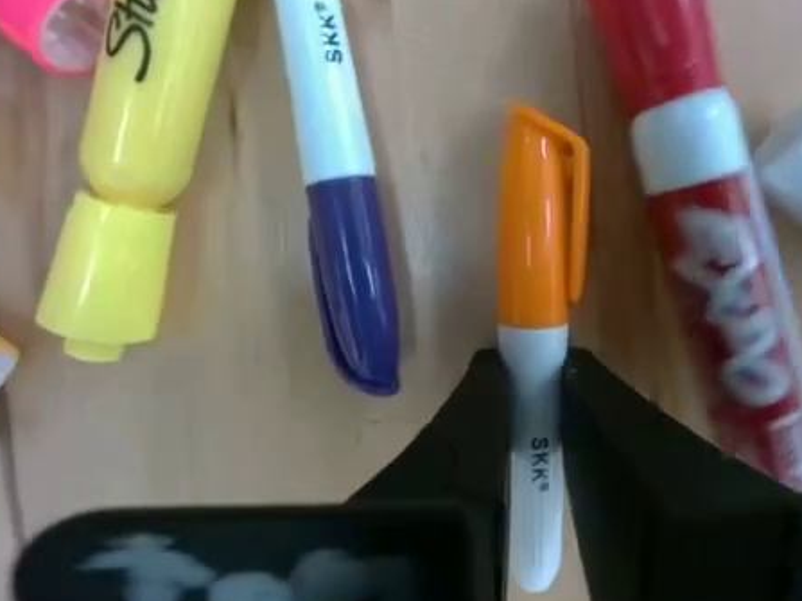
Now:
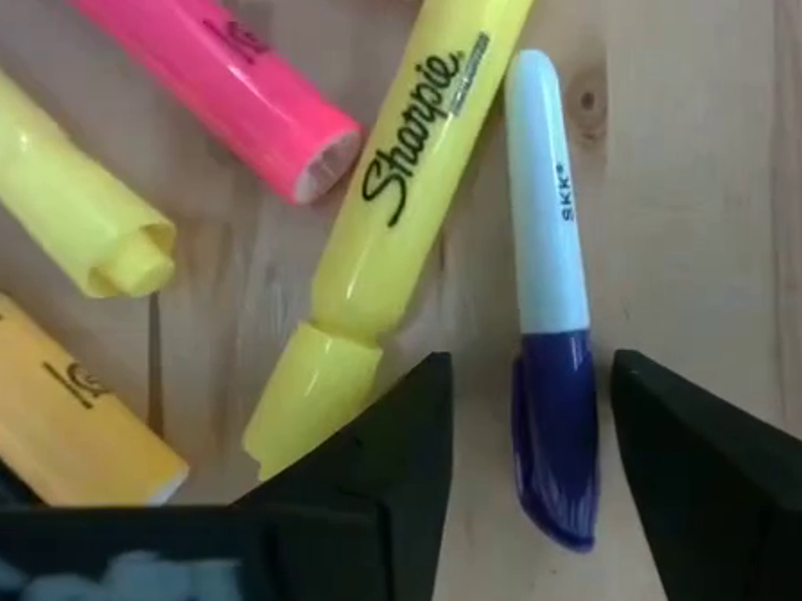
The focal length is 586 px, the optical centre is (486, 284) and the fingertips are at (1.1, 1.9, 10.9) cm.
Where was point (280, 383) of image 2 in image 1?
[64, 256]
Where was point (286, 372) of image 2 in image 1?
[67, 245]
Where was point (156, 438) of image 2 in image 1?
out of view
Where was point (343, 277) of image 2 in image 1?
[107, 141]
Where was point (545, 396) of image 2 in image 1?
[332, 243]
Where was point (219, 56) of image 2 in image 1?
out of view
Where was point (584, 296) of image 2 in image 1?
[365, 142]
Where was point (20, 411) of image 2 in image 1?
out of view
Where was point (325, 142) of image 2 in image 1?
out of view
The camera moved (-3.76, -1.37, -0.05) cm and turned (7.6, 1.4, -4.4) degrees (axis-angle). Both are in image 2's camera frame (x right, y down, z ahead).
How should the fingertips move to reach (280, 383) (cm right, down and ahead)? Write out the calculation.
In image 1: (64, 256)
Lens distortion: small
Without the rotation = (64, 256) rotated by (-7.6, -1.4, 4.4) degrees = (43, 301)
Disparity in x = 43 - 280 = -237 px
Pixels from centre = 43 - 486 = -443 px
Depth = (focal length × move right - pixels from centre × move ahead) / disparity = (586 × (-3.76) - (-443) × (-0.05)) / (-237) = (-2203.36 - 22.15) / (-237) = -2225.51 / (-237) = 9.4 cm
Right of the camera = (x - centre x) × depth / focal length = (280 - 486) × 9.4 / 586 = -3.3 cm
Down from the camera = (y - centre y) × depth / focal length = (383 - 284) × 9.4 / 586 = 1.6 cm
Offset = (right, down, depth) - fingertips = (-3.3, 1.6, 9.4) - (1.1, 1.9, 10.9) = (-4.4, -0.3, -1.5) cm
If I closed now, would that point be between the fingertips? maybe
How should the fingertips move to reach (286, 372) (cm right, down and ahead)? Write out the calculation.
In image 1: (67, 245)
Lens distortion: small
Without the rotation = (67, 245) rotated by (-7.6, -1.4, 4.4) degrees = (48, 290)
Disparity in x = 48 - 286 = -238 px
Pixels from centre = 48 - 486 = -438 px
Depth = (focal length × move right - pixels from centre × move ahead) / disparity = (586 × (-3.76) - (-438) × (-0.05)) / (-238) = (-2203.36 - 21.9) / (-238) = -2225.26 / (-238) = 9.3 cm
Right of the camera = (x - centre x) × depth / focal length = (286 - 486) × 9.3 / 586 = -3.2 cm
Down from the camera = (y - centre y) × depth / focal length = (372 - 284) × 9.3 / 586 = 1.4 cm
Offset = (right, down, depth) - fingertips = (-3.2, 1.4, 9.3) - (1.1, 1.9, 10.9) = (-4.3, -0.5, -1.6) cm
If I closed now, would that point be between the fingertips? maybe
